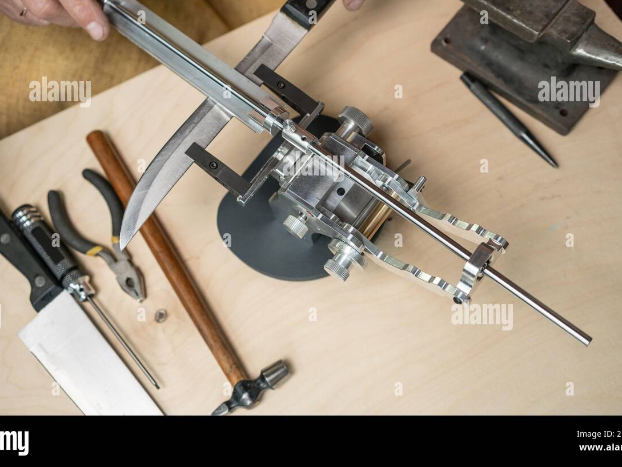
[request] Determine the distance from the anvil base plate located at (x=516, y=68) to the knife with black handle located at (x=210, y=108). (Unit: cm) A rough figure will do.
[reply] approx 27 cm
[request] Along its longest axis, how long is the pliers, in cm? A rough figure will do.
[reply] Roughly 12 cm at its longest.
[request] Is the pliers more than 3.1 cm in width? (yes/no)
[reply] Yes.
[request] The screwdriver located at (x=65, y=268) — real length, in cm? A rough figure will do.
[reply] Roughly 19 cm.
[request] What does the anvil base plate located at (x=516, y=68) measure lengthwise, in cm? A rough figure will do.
[reply] Maybe 14 cm.
